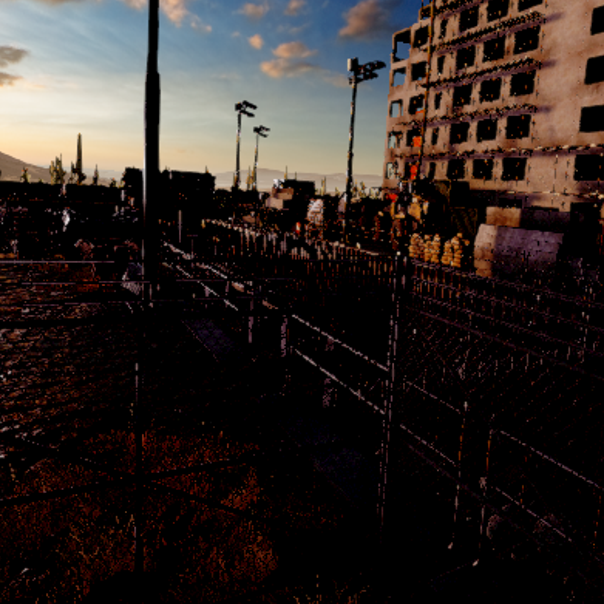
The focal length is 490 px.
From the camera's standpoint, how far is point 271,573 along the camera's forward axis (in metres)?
4.49

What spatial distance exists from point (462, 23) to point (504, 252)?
1729 inches

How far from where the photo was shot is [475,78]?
4871cm

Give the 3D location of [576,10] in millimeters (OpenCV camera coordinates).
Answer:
(23586, -25062, 38205)

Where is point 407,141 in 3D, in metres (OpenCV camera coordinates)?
(13.52, -20.64, 60.12)

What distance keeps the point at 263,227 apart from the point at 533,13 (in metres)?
30.7

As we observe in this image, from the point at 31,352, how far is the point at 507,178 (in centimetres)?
4844

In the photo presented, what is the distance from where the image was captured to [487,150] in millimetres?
46206

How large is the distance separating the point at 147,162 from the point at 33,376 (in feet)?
18.9

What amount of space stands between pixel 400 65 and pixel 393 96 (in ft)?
12.7

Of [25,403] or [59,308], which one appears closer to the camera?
[25,403]

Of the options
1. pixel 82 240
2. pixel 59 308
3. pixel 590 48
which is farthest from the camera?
pixel 590 48

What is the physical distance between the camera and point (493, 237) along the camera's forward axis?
19916mm

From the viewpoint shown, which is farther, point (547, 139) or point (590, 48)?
point (547, 139)

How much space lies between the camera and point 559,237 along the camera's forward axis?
56.3ft

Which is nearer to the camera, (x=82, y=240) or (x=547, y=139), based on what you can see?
(x=82, y=240)

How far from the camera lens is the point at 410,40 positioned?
203 feet

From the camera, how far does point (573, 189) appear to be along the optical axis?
40.2 m

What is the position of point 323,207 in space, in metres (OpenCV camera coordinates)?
(1.62, -6.65, 33.45)

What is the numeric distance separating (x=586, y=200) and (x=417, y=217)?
21615mm

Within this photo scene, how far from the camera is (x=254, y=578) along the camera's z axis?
4339mm

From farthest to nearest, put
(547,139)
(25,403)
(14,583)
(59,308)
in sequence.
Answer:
(547,139) → (59,308) → (25,403) → (14,583)

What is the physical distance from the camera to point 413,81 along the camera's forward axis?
209 ft
